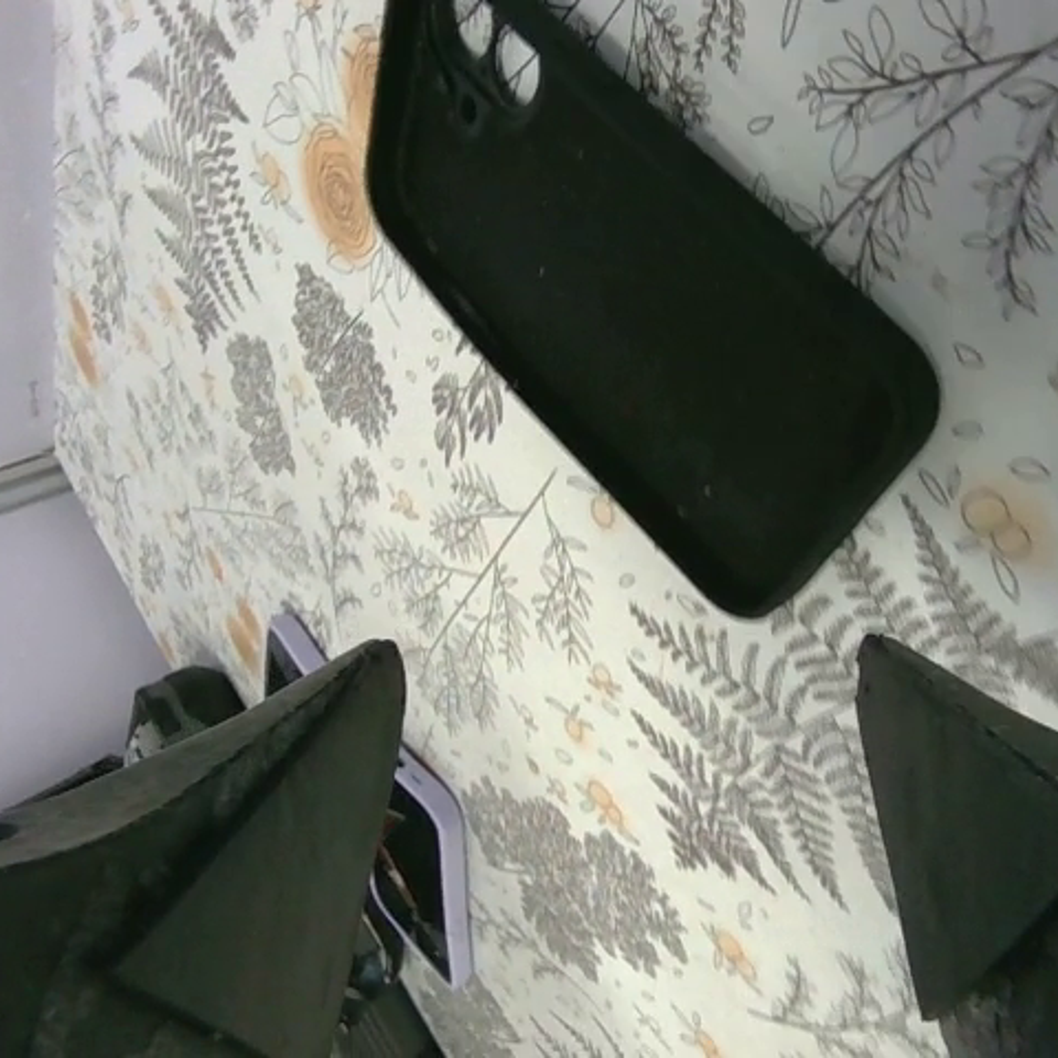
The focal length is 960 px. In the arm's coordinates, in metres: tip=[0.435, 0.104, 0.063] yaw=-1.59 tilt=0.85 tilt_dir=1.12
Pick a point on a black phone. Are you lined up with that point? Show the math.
Black phone: at (717, 373)
Spot straight below the gripper: (841, 527)
Gap right in the picture ≈ -0.032 m
Gap up in the picture ≈ 0.022 m
Picture right, in the arm's axes = (cos(yaw), sin(yaw)) = (cos(-1.59), sin(-1.59)) = (-0.019, -1.000)
Picture up, in the arm's axes = (-sin(yaw), cos(yaw)) = (1.000, -0.019)
Move = gap right * picture right + gap up * picture up = -0.032 * (-0.019, -1.000) + 0.022 * (1.000, -0.019) = (0.023, 0.032) m
New position = tip + move = (0.435, 0.104) + (0.023, 0.032) = (0.458, 0.136) m
Distance to move = sqrt(0.023^2 + 0.032^2) = 0.039 m
Lined up (within 0.02 m)? 0.039 >= 0.02, so no
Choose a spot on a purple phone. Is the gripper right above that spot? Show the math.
Purple phone: at (419, 871)
Spot straight below the gripper: (841, 527)
Gap right in the picture ≈ -0.197 m
Gap up in the picture ≈ -0.265 m
Picture right, in the arm's axes = (cos(yaw), sin(yaw)) = (cos(-1.59), sin(-1.59)) = (-0.019, -1.000)
Picture up, in the arm's axes = (-sin(yaw), cos(yaw)) = (1.000, -0.019)
Move = gap right * picture right + gap up * picture up = -0.197 * (-0.019, -1.000) + (-0.265) * (1.000, -0.019) = (-0.261, 0.202) m
New position = tip + move = (0.435, 0.104) + (-0.261, 0.202) = (0.174, 0.306) m
Distance to move = sqrt((-0.261)^2 + 0.202^2) = 0.330 m
Lined up (within 0.02 m)? 0.330 >= 0.02, so no
